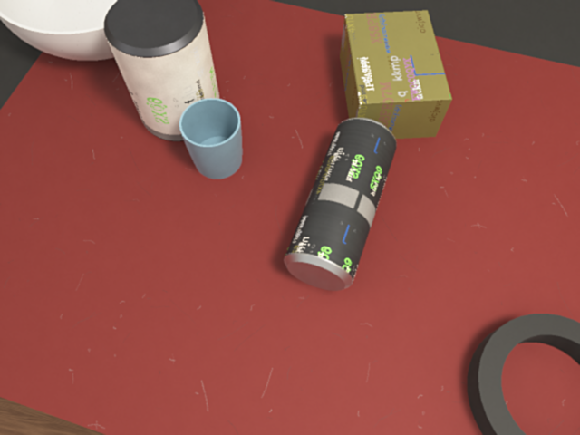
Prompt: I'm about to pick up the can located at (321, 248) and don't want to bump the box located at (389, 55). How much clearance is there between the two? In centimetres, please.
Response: 0.9

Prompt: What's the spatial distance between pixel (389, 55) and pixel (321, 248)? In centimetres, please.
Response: 19.1

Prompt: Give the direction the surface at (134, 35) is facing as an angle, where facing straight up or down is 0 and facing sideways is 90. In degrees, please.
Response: 0

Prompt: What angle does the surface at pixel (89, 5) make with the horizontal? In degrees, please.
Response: 0

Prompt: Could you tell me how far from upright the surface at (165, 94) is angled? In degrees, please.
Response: 0

